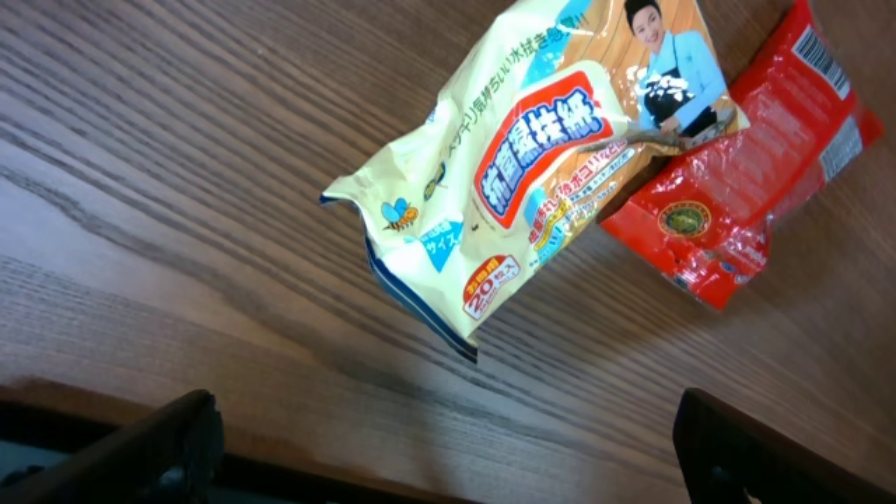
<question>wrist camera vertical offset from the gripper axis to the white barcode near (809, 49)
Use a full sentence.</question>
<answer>In the eye-in-hand camera, the up/down gap between the gripper's aim and the white barcode near (809, 49) is 64mm up.</answer>
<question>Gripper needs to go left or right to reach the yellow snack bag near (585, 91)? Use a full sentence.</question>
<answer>To center on the yellow snack bag near (585, 91), the arm must translate right.</answer>
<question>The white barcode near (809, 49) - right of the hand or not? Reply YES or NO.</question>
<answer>YES</answer>
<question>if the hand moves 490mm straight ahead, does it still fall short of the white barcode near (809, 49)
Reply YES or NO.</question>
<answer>NO</answer>
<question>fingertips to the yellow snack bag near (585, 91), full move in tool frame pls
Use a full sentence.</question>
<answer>Using the gripper's own axes, the move from the fingertips to the yellow snack bag near (585, 91) is 64mm right, 47mm up and 153mm forward.</answer>
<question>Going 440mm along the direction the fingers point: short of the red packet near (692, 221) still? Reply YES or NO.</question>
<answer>NO</answer>
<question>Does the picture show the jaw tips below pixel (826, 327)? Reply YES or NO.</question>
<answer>YES.</answer>
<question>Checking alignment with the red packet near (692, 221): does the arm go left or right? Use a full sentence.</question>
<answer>To bring the tool in line with the red packet near (692, 221), nudge it right.</answer>
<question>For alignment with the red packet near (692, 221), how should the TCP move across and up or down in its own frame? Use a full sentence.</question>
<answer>The sideways and vertical offset from the gripper's axis to the red packet near (692, 221) is 146mm right and 30mm down.</answer>
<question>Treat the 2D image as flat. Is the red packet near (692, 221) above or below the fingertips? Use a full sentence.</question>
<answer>In the 2D image, the red packet near (692, 221) is above the fingertips.</answer>
